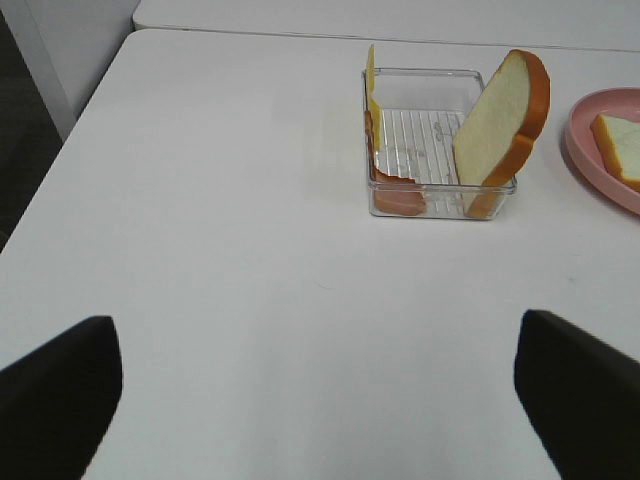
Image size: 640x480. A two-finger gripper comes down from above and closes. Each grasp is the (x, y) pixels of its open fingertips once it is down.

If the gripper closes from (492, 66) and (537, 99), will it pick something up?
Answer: No

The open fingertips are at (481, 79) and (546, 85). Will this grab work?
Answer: Yes

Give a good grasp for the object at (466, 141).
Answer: [[354, 157], [380, 154]]

